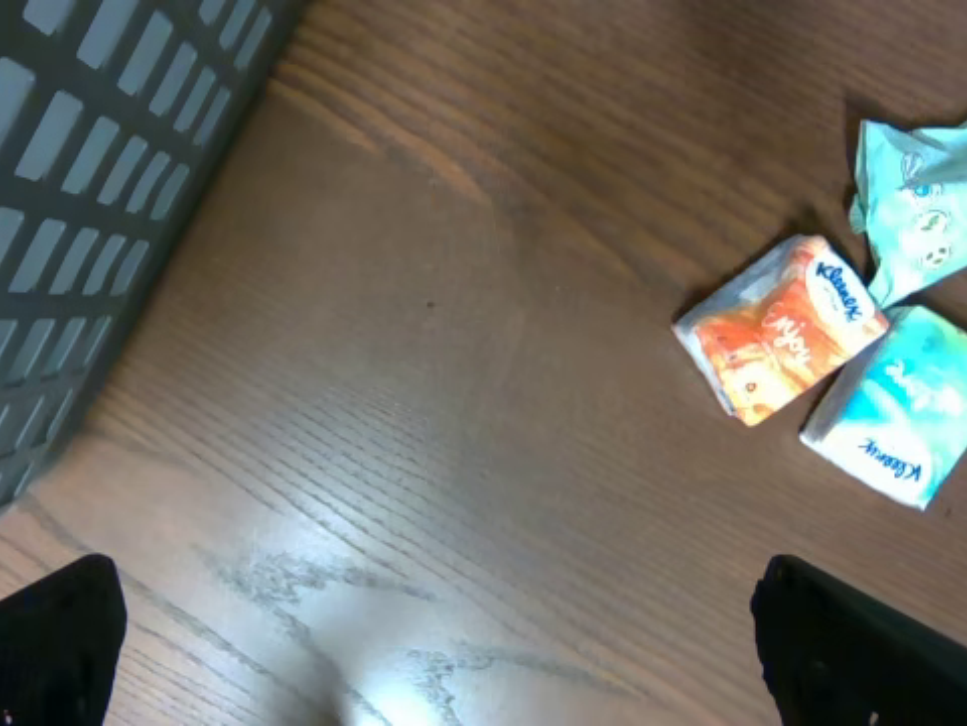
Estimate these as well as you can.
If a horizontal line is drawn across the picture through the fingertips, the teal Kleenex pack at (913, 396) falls above it.
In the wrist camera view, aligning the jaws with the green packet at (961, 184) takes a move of 21.5 centimeters to the right and 2.3 centimeters up.
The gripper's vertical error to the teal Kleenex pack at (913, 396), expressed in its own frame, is 5.9 centimeters down.
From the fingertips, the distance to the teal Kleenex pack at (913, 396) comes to 27.0 centimeters.
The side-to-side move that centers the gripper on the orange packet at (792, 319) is 15.1 centimeters to the right.
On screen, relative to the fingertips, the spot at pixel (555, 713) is lower.
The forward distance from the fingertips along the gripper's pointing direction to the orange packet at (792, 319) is 18.2 centimeters.
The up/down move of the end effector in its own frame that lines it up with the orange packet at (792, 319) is 3.0 centimeters down.
